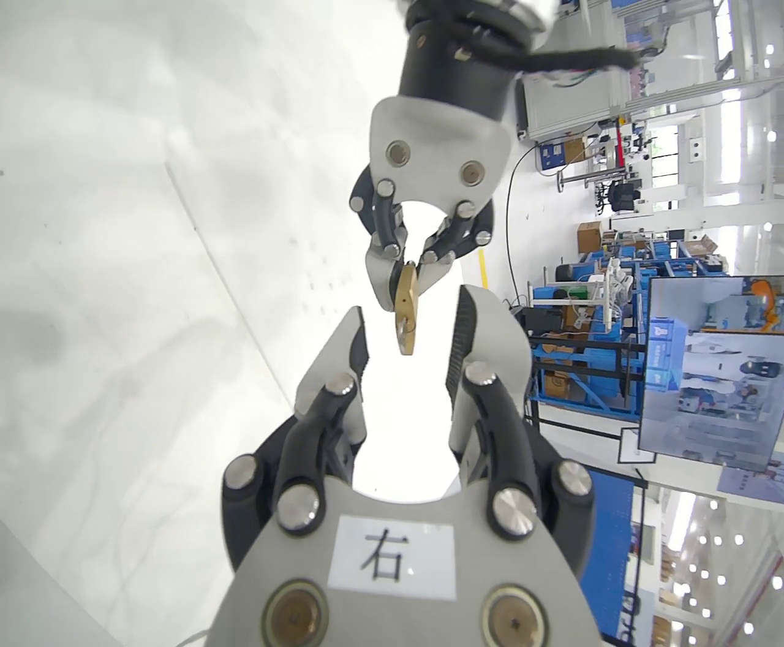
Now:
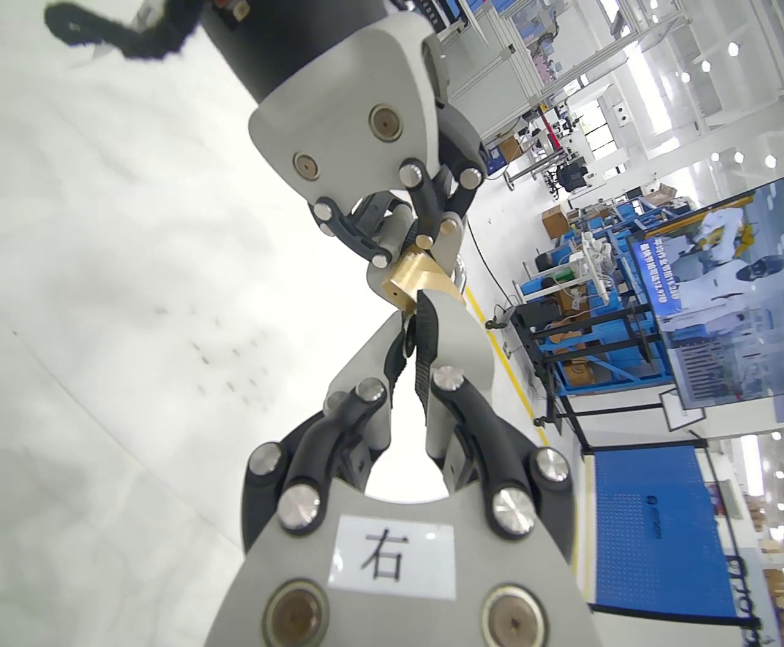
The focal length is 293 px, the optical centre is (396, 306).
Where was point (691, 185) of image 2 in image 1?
[734, 246]
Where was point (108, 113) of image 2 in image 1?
[276, 59]
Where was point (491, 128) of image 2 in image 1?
[563, 124]
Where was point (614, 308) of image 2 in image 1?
[612, 338]
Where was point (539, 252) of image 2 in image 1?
[563, 262]
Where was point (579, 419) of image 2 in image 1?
[541, 425]
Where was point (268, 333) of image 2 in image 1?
[349, 280]
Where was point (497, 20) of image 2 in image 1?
[608, 15]
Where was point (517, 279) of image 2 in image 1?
[533, 281]
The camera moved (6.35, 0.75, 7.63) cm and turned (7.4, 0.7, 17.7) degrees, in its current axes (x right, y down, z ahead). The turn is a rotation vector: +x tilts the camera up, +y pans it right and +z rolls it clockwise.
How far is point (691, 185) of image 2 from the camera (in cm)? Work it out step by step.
In image 1: (734, 246)
Lens distortion: too large to triangulate
Depth ≈ 470.3 cm
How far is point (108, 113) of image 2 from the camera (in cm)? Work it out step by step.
In image 1: (276, 59)
Lens distortion: too large to triangulate
Depth ≈ 22.3 cm
